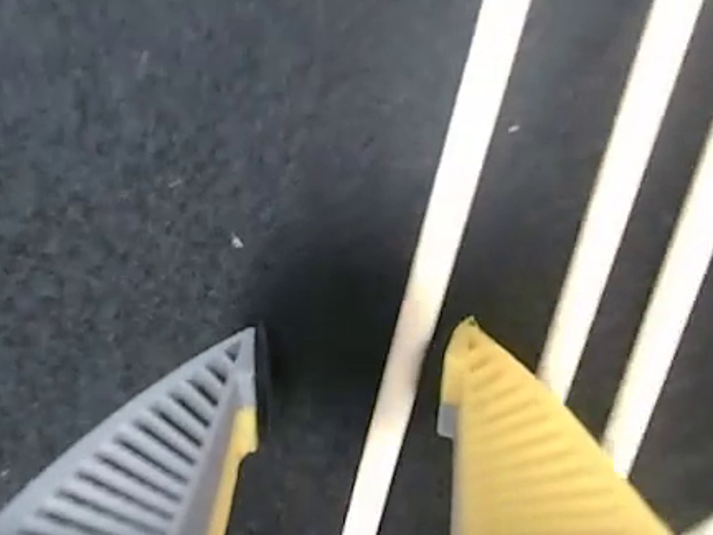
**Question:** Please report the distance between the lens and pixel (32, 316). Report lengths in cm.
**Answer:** 11.3 centimetres, roughly.

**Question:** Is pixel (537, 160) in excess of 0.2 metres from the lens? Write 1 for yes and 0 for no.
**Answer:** 0

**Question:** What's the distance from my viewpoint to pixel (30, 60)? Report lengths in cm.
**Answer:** It's 9.7 centimetres away.

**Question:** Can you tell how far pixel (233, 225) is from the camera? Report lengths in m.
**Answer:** Pixel (233, 225) sits about 0.110 metres away.

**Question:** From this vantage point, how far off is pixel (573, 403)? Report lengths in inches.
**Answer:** Roughly 5.1 inches.

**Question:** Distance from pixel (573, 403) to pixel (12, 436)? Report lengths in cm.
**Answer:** Looks like 9.3 centimetres.

